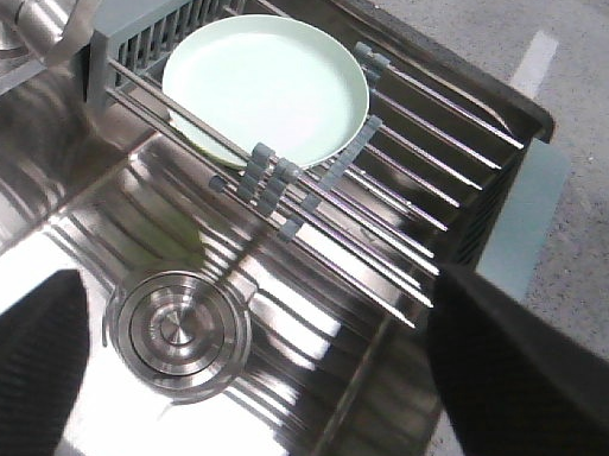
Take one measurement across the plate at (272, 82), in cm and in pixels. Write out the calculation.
Real span ≈ 17.7 cm
Opposite edges: (197, 31), (352, 137)
Span in the image = √((352 − 197)² + (137 − 31)²) = 188 px
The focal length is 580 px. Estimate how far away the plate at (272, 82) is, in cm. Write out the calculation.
Depth = focal length × real span / span in the image = 580 × 17.7 / 188 = 54.6 cm
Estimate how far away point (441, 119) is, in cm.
55.6
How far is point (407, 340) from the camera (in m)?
0.51
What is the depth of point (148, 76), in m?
0.54
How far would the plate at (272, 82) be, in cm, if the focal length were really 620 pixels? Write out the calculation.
Depth = focal length × real span / span in the image = 620 × 17.7 / 188 = 58.4 cm
